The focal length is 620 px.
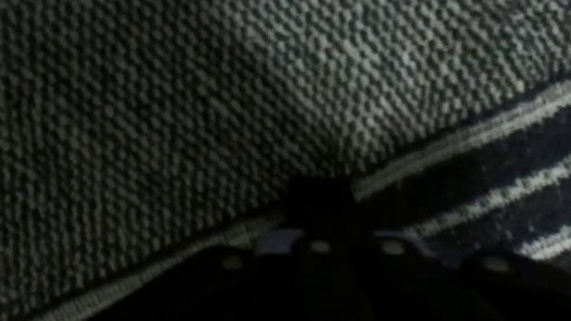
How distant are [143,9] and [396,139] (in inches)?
2.63

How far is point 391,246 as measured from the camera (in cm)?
13.2

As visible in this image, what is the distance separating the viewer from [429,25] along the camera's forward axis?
0.503 ft

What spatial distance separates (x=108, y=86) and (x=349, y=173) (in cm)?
6.0

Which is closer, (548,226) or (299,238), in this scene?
(299,238)

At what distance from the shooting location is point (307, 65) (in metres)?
0.148

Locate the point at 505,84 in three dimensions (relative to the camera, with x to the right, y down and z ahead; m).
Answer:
(0.053, -0.019, 0.159)

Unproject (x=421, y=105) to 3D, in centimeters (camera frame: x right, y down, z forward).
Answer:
(3.2, -1.3, 15.4)

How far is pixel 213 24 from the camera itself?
0.142 m

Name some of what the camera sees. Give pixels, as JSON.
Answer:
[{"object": "towel", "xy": [48, 55]}]

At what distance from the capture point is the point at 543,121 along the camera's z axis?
16.2 cm

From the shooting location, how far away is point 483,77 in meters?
0.158

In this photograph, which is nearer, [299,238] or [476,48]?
[299,238]

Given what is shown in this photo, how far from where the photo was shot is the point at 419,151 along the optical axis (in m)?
0.153

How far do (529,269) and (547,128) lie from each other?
51 millimetres

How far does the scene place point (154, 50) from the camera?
5.53 inches

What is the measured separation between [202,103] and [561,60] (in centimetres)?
8.9
